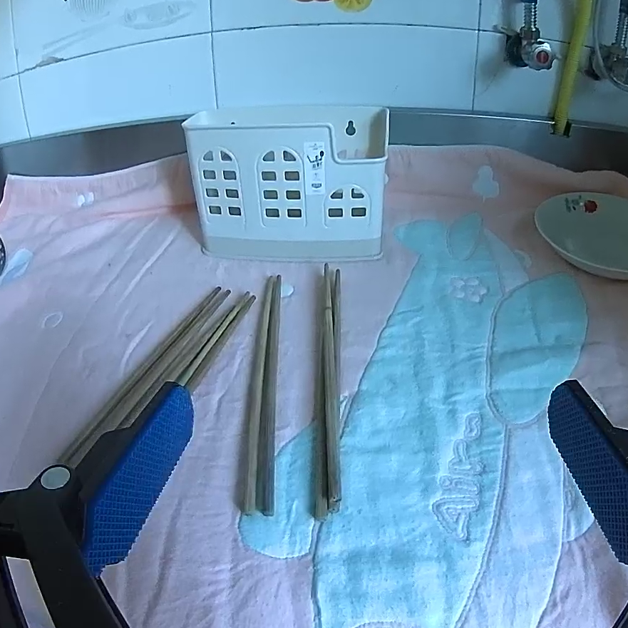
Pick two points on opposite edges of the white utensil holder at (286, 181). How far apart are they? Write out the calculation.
Physical span ≈ 15.8 cm
Edge pixels: (285, 106), (285, 260)
Span in the image = 260 - 106 = 154 px
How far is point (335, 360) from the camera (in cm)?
31.8
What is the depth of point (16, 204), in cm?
51.6
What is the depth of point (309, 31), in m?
0.477
